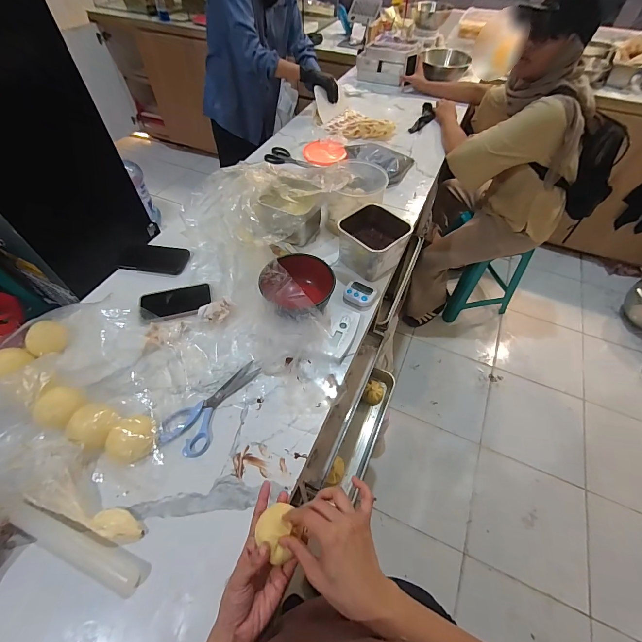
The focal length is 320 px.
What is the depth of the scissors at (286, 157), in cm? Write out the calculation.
Edge pixels: (265, 162), (314, 166)
Physical size across the view ≈ 16.1 cm
Apparent size = √((314 - 265)² + (166 - 162)²) = 49 px
Depth = focal length × physical size / apparent size = 320 × 16.1 / 49 = 105.1 cm
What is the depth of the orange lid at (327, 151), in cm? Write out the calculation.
Edge pixels: (302, 152), (346, 152)
Physical size across the view ≈ 14.9 cm
Apparent size = 346 - 302 = 44 px
Depth = focal length × physical size / apparent size = 320 × 14.9 / 44 = 108.4 cm
